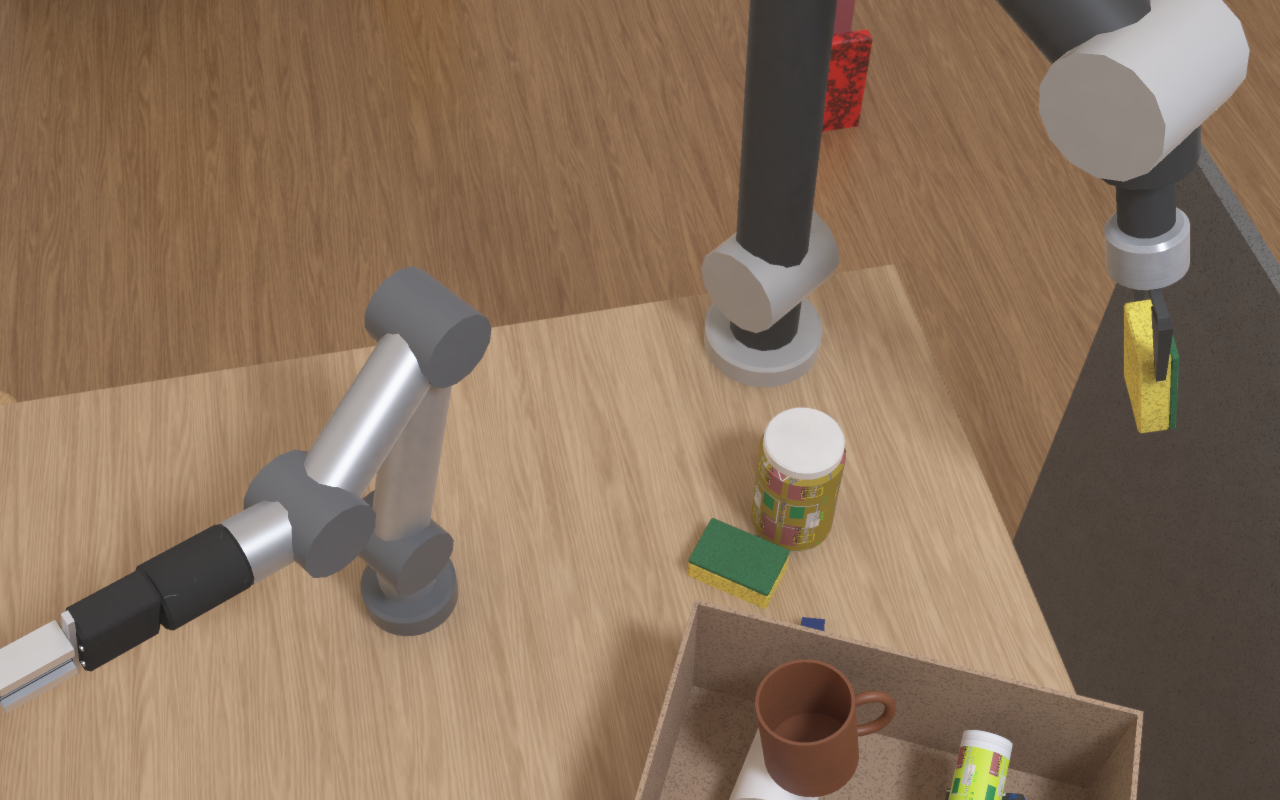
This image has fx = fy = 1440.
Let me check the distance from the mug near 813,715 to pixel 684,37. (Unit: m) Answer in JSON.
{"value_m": 2.33}
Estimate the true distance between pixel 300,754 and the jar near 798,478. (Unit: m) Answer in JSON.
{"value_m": 0.55}
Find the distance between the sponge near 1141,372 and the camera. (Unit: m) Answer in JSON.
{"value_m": 1.22}
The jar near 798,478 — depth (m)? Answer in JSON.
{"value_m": 1.42}
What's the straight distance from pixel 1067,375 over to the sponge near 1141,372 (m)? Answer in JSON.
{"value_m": 1.61}
